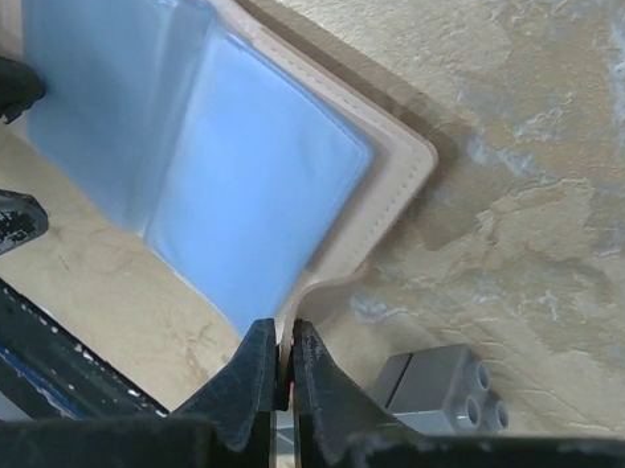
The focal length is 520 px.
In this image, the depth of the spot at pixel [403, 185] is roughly 0.146 m.
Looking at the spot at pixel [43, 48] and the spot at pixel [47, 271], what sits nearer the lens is the spot at pixel [43, 48].
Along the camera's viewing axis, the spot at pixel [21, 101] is 0.188 m out.
